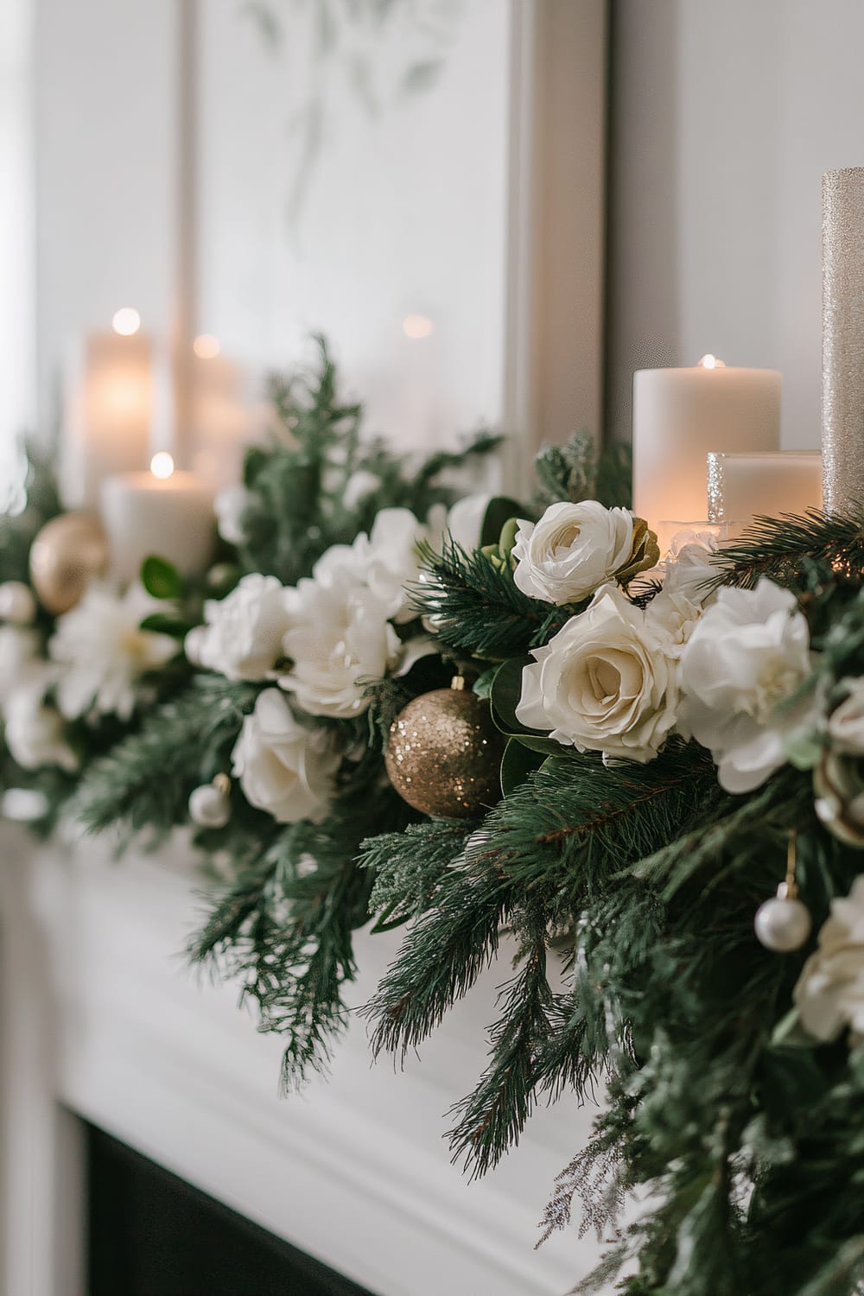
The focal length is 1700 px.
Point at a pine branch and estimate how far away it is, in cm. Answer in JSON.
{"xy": [300, 927], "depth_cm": 100.9}
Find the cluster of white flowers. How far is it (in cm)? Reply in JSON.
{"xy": [311, 656], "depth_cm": 98.7}
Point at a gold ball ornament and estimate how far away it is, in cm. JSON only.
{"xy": [446, 753], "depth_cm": 90.2}
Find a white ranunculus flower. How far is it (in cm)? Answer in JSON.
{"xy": [745, 682], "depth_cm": 75.0}
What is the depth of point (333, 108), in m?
1.265
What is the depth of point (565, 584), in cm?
82.9
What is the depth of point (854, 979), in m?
0.718
